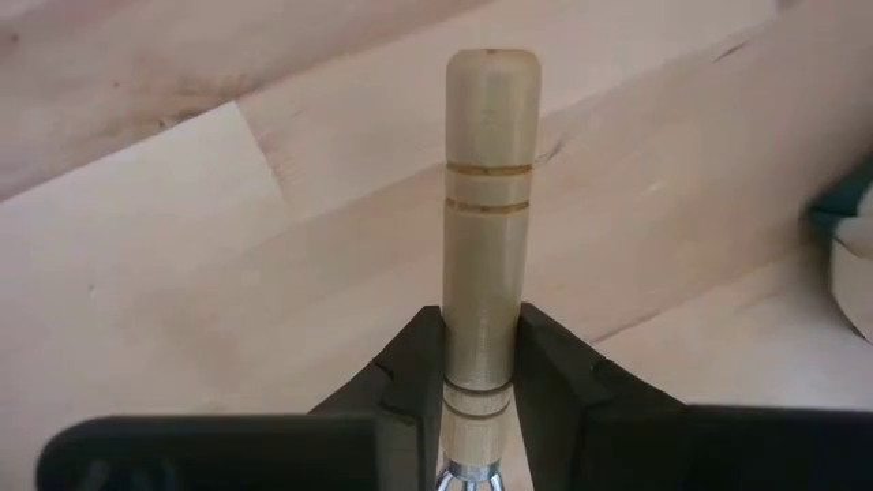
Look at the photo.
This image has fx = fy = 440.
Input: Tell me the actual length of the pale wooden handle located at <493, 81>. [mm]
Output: about 86 millimetres
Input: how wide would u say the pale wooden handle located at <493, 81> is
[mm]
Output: about 16 millimetres
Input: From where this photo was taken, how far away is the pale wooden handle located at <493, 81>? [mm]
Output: about 76 millimetres
